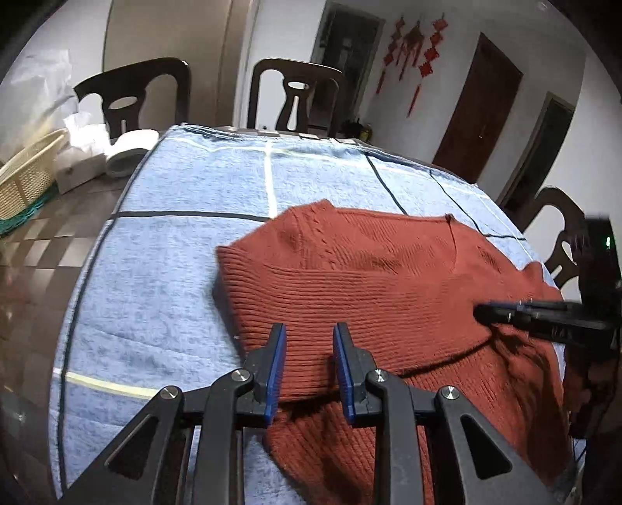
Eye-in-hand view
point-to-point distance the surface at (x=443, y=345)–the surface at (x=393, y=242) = 0.116 meters
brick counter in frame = N
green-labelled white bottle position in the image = Not in the image
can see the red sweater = Y
